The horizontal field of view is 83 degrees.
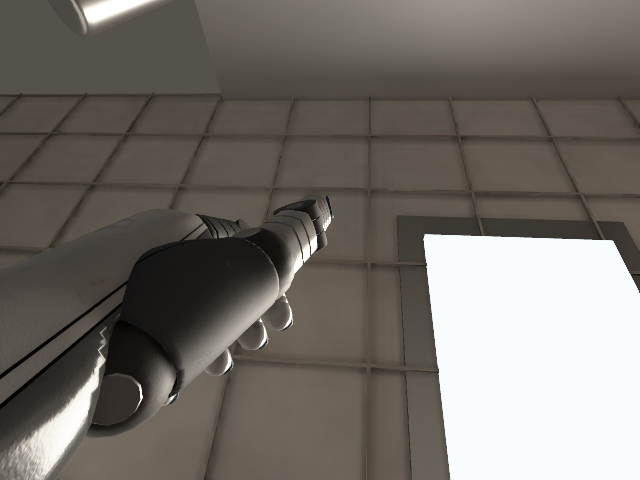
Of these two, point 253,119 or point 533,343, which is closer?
point 533,343

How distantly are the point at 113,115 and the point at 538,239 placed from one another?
3.227 meters

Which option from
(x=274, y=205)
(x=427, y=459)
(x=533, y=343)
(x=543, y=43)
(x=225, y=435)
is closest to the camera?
(x=427, y=459)

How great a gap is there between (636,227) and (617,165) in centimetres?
53.1

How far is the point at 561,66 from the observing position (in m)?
2.585

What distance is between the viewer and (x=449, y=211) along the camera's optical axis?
2.151 m

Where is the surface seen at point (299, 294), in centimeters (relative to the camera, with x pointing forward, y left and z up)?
(185.9, 10.5, -28.0)

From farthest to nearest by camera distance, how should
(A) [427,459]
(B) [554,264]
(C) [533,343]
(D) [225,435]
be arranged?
(B) [554,264], (C) [533,343], (D) [225,435], (A) [427,459]

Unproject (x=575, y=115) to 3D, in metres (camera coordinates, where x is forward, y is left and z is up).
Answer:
(2.657, -1.876, 0.914)

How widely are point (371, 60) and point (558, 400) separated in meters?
2.384

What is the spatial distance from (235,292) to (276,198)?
7.250 feet

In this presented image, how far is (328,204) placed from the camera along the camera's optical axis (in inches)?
8.59

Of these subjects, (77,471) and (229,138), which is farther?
(229,138)

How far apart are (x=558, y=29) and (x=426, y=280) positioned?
1.990 meters

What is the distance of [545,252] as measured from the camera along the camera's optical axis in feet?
6.119

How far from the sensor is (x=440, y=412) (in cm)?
146.6

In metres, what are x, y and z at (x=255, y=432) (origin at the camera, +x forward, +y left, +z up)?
(1.476, 0.263, -0.785)

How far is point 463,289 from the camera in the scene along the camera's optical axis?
69.25 inches

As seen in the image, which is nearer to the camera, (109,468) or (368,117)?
(109,468)

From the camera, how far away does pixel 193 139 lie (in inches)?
107.38

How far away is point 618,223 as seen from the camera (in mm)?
2004

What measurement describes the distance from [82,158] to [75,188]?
330mm

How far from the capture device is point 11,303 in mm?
73
